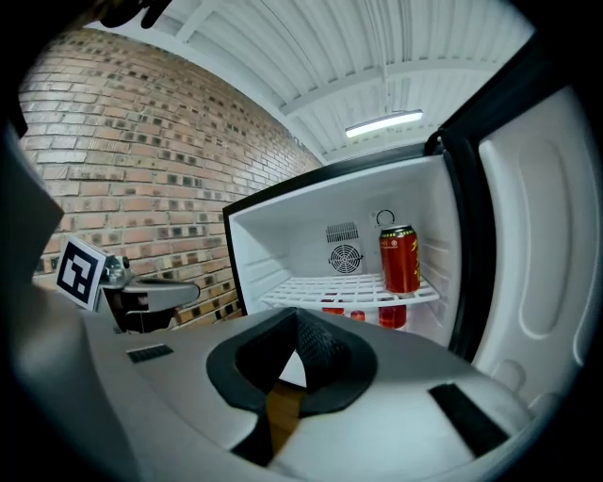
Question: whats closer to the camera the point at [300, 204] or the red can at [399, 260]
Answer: The red can at [399, 260].

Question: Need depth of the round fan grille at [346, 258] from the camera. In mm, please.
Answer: 370 mm.

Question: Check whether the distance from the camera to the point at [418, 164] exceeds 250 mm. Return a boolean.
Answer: False

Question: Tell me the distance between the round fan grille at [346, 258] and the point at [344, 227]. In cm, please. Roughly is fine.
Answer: 8 cm.

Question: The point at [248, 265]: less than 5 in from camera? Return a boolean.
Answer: False

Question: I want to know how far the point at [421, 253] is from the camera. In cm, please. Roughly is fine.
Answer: 23 cm.

